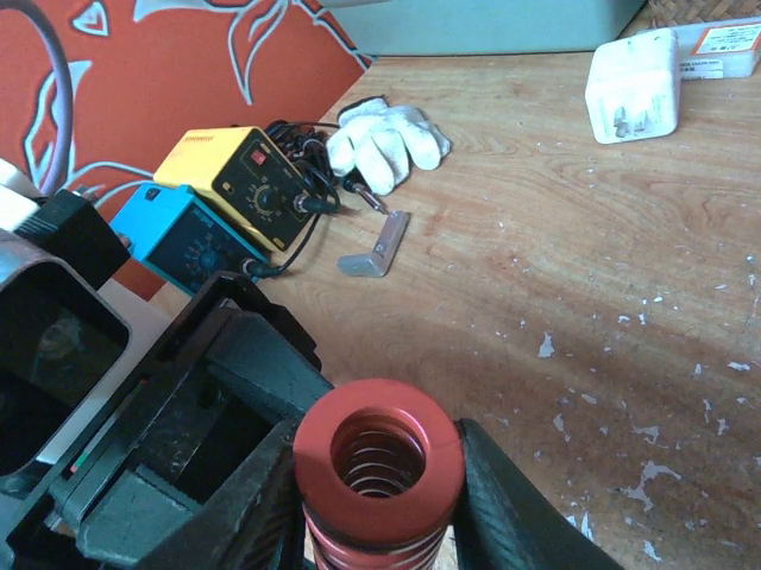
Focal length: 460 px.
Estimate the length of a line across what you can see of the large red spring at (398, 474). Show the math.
Real size ≈ 2.7 cm
Opposite edges: (296, 474), (463, 474)
Size in pixels = 463 - 296 = 167 px
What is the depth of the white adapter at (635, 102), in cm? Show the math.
Real size ≈ 7.6 cm
Opposite edges: (627, 38), (640, 139)
Size in pixels = sqrt((640 - 627)^2 + (139 - 38)^2) = 102 px
Depth = focal length * real size / size in pixels = 460 * 7.6 / 102 = 34.3 cm
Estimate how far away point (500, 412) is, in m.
0.29
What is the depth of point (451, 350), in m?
0.34
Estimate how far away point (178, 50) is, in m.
0.58
